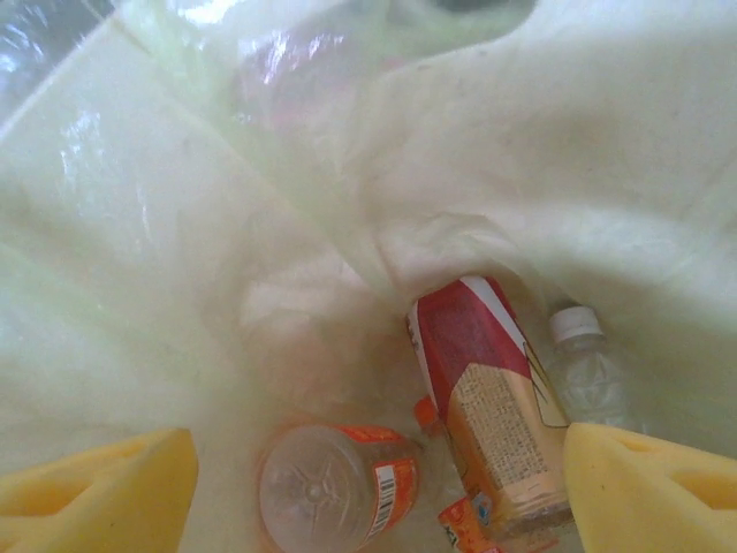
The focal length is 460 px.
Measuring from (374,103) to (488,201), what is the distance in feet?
0.256

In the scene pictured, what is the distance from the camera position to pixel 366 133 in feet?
0.489

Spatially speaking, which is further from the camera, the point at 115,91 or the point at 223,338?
the point at 223,338

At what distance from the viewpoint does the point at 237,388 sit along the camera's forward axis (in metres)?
0.192

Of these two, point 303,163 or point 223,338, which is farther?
point 223,338

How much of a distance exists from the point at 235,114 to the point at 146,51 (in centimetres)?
2.6

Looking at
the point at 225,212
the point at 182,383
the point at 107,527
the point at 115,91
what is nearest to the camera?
the point at 107,527

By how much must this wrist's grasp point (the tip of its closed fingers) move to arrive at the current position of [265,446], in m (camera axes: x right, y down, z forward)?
(-0.050, 0.042, 0.118)

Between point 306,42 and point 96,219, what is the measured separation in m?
0.069

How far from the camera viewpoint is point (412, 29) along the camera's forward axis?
12.0 centimetres

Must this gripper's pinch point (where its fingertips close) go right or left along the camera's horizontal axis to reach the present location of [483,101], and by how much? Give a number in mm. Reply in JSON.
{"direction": "right", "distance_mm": 35}

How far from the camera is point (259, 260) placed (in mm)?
167

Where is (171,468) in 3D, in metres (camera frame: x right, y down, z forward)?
(-0.036, 0.034, 0.083)

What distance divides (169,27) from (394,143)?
0.262 feet

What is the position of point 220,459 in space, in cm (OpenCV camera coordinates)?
(-6.1, 7.3, 18.7)

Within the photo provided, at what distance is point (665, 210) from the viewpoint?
0.535ft

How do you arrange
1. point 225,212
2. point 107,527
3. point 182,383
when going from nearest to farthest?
point 107,527, point 225,212, point 182,383

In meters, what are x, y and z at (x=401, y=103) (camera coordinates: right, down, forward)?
(0.010, -0.056, 0.143)

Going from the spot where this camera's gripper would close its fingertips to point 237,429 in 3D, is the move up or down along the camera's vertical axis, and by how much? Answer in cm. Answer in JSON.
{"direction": "down", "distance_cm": 2.9}

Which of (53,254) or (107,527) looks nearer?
(107,527)

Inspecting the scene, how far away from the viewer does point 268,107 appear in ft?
0.409

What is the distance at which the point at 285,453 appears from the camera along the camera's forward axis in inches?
7.86

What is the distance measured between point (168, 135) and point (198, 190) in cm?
1.9

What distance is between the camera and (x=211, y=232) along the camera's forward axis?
0.462 feet

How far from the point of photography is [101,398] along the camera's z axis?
0.138 m

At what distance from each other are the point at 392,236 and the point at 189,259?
0.323ft

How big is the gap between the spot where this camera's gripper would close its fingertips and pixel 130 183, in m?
0.089
